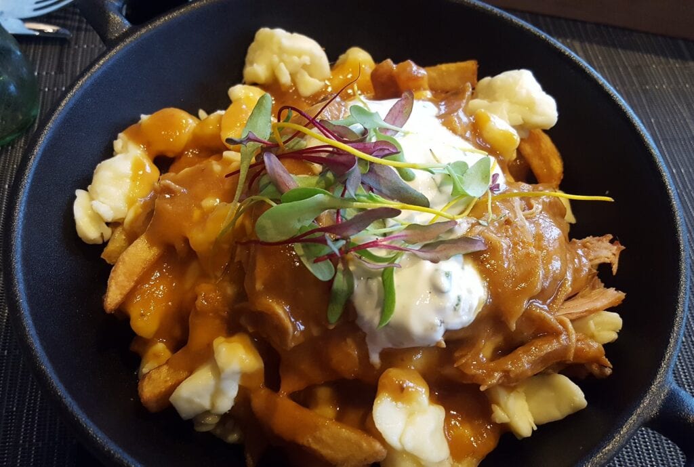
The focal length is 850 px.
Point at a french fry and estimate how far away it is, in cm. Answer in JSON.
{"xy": [130, 270], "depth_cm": 24.7}
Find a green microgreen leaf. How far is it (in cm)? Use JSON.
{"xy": [258, 129], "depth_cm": 24.9}
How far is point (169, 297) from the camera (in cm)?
25.4
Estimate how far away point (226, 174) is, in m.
0.256
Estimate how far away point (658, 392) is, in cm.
22.8
